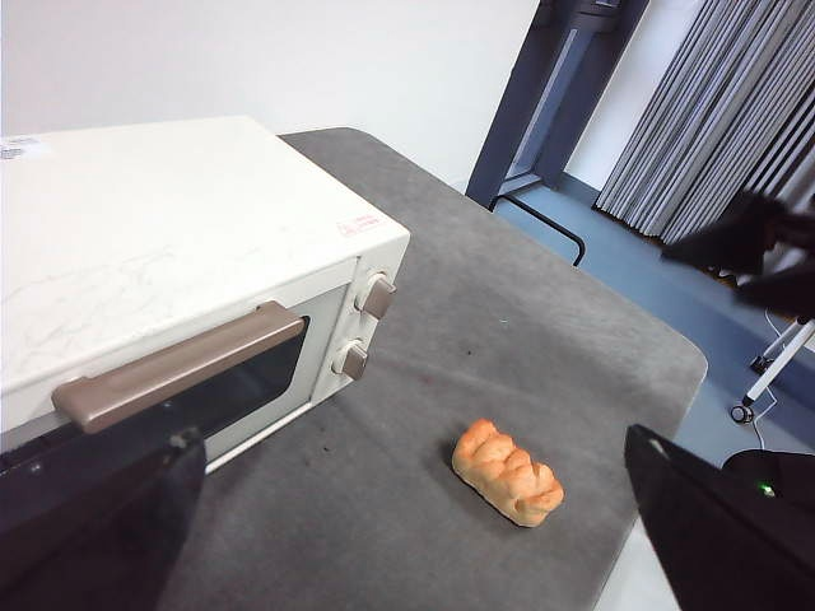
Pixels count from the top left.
### Tell me: right or left, which way does the handle at column 99, row 401 have to move to be centred across the width of the photo?
(A) left
(B) right
B

### What lateral direction in this image must the bread at column 516, row 484 travel to become aligned with the gripper?
(A) right
(B) left
B

### Against the handle at column 99, row 401 as a reference, what is the depth of the bread at column 516, row 484 relative to the camera? Select farther or closer.
(A) closer
(B) farther
B

